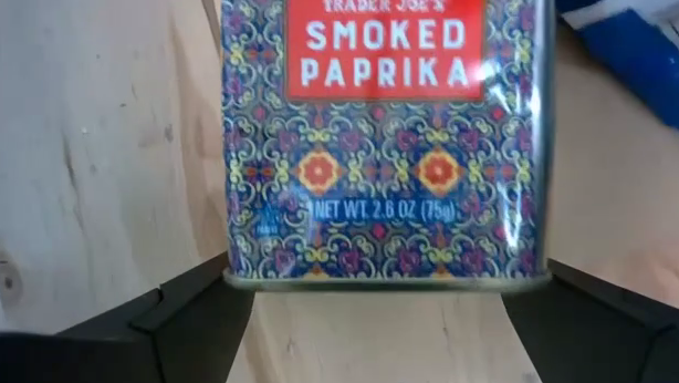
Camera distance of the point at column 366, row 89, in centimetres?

~6.5 cm

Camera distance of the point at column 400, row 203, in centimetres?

~6.5 cm

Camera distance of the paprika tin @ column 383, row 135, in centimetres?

~6.5 cm

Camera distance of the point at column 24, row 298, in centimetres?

~11.3 cm

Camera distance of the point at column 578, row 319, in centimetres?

~7.3 cm

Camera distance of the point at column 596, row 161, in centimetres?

~10.8 cm

